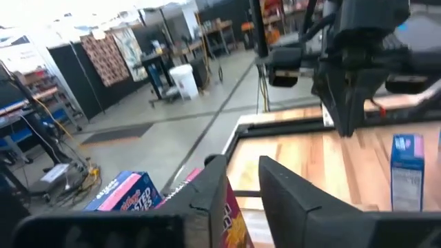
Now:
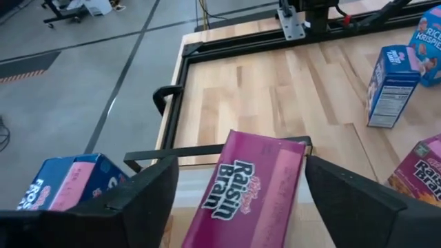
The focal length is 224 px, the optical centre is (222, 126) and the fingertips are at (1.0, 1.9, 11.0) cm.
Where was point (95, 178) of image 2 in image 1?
[138, 185]
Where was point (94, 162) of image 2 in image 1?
[140, 175]
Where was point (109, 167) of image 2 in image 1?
[147, 181]
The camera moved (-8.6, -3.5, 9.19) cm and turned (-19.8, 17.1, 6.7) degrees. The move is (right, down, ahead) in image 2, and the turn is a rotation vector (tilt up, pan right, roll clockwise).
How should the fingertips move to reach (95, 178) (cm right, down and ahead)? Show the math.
In image 1: (138, 185)
Lens distortion: small
With the camera's turn undone = (138, 185) rotated by (19.8, -17.1, -6.7) degrees = (59, 124)
Parallax in y = 124 - 178 = -54 px
Pixels from centre = 124 - 126 = -2 px
Depth = (focal length * move down - pixels from centre * move ahead) / parallax = (224 * (-3.5) - (-2) * 9.19) / (-54) = (-784 - (-18.38)) / (-54) = -765.62 / (-54) = 14.2 cm
Right of the camera = (x - centre x) * depth / focal length = (95 - 222) * 14.2 / 224 = -8.1 cm
Down from the camera = (y - centre y) * depth / focal length = (178 - 126) * 14.2 / 224 = 3.3 cm
Offset = (right, down, depth) - fingertips = (-8.1, 3.3, 14.2) - (1.0, 1.9, 11.0) = (-9.1, 1.4, 3.2) cm
Would the fingertips close on that exact spot? no
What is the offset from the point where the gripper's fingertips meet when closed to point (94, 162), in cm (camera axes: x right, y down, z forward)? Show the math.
In image 1: (140, 175)
Lens distortion: small
With the camera's turn undone = (140, 175) rotated by (19.8, -17.1, -6.7) degrees = (58, 113)
Parallax in y = 113 - 162 = -49 px
Pixels from centre = 113 - 126 = -13 px
Depth = (focal length * move down - pixels from centre * move ahead) / parallax = (224 * (-3.5) - (-13) * 9.19) / (-49) = (-784 - (-119.47)) / (-49) = -664.53 / (-49) = 13.6 cm
Right of the camera = (x - centre x) * depth / focal length = (94 - 222) * 13.6 / 224 = -7.8 cm
Down from the camera = (y - centre y) * depth / focal length = (162 - 126) * 13.6 / 224 = 2.2 cm
Offset = (right, down, depth) - fingertips = (-7.8, 2.2, 13.6) - (1.0, 1.9, 11.0) = (-8.8, 0.3, 2.6) cm
Would the fingertips close on that exact spot? no
